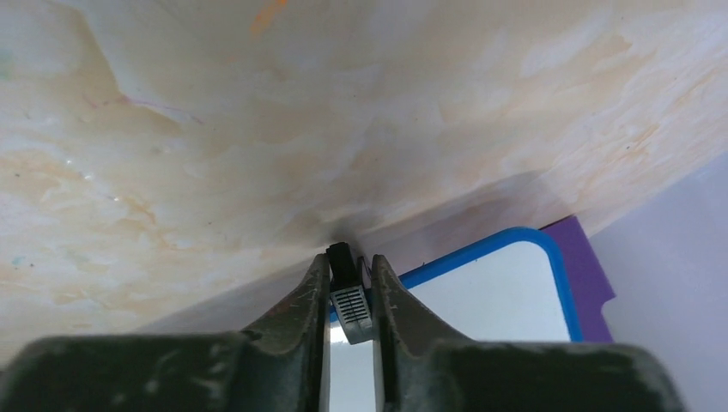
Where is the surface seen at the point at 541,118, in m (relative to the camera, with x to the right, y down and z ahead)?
(0.063, -0.032, 0.132)

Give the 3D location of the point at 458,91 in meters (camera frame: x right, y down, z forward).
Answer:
(0.026, -0.032, 0.101)

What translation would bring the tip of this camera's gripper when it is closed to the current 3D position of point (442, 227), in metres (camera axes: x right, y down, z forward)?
(0.046, -0.010, 0.048)

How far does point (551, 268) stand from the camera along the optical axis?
166 millimetres

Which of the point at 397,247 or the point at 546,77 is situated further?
the point at 397,247

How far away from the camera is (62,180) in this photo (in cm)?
7.7

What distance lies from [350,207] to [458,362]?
0.348 feet

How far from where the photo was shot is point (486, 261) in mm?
161

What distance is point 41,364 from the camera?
3.2 centimetres

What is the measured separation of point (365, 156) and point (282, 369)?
78 millimetres

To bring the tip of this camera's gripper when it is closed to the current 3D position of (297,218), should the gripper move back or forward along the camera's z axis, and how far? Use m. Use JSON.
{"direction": "back", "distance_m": 0.020}

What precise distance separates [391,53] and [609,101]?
0.108 metres

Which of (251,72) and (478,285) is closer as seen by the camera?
(251,72)

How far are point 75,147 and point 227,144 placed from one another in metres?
0.029

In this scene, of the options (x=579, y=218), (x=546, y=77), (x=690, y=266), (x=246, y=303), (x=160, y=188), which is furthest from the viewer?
(x=690, y=266)

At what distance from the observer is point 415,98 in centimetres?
9.7

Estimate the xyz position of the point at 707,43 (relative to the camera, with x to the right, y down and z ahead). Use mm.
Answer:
(122, -59, 131)

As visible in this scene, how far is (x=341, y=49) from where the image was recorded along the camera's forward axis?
75mm

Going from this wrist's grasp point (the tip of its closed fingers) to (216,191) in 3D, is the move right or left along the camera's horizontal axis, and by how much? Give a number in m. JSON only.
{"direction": "left", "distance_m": 0.036}

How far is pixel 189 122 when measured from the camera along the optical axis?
0.076m

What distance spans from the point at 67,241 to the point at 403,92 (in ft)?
0.309

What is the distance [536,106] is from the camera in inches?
4.90

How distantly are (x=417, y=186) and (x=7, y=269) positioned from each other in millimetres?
125

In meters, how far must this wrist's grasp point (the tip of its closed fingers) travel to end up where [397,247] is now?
0.052

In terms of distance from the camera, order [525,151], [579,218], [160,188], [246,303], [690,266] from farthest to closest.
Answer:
1. [690,266]
2. [579,218]
3. [246,303]
4. [525,151]
5. [160,188]

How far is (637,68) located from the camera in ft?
0.415
